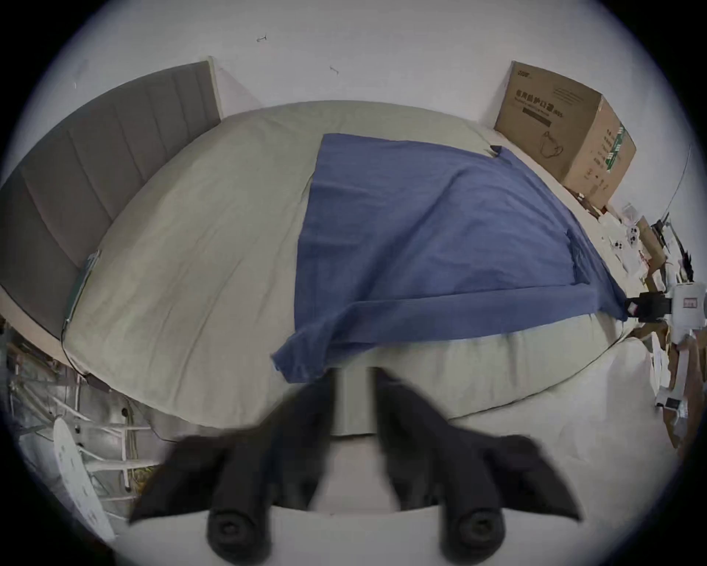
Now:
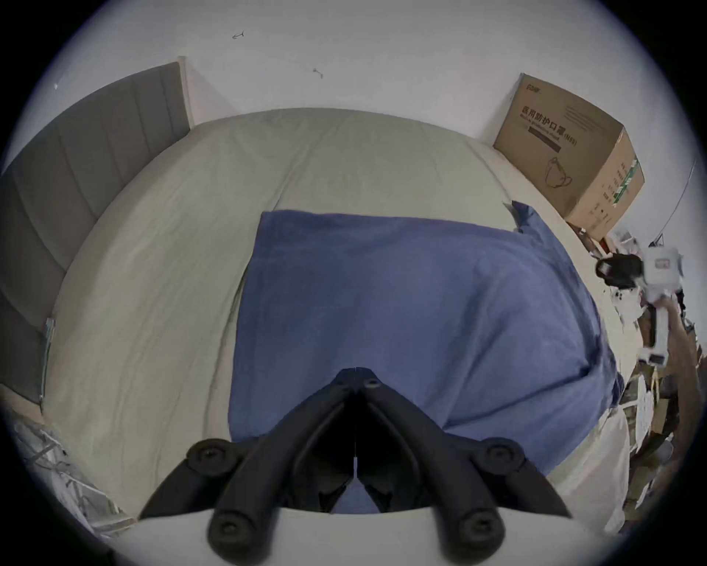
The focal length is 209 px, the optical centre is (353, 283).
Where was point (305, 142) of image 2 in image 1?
[333, 121]
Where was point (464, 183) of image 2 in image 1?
[462, 147]
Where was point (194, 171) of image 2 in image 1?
[243, 140]
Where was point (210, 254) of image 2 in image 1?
[277, 176]
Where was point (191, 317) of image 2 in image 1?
[267, 205]
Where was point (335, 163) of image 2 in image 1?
[360, 132]
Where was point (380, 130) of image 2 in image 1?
[391, 114]
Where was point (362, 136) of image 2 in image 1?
[377, 117]
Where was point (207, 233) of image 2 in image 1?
[271, 167]
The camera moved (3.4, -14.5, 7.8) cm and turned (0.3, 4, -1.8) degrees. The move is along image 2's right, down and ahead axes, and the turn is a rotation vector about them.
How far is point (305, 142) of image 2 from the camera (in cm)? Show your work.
In image 1: (333, 121)
Lens distortion: too large to triangulate
Depth by eye ≈ 41.6 cm
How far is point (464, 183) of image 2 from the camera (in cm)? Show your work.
In image 1: (462, 147)
Lens distortion: too large to triangulate
Depth by eye ≈ 39.9 cm
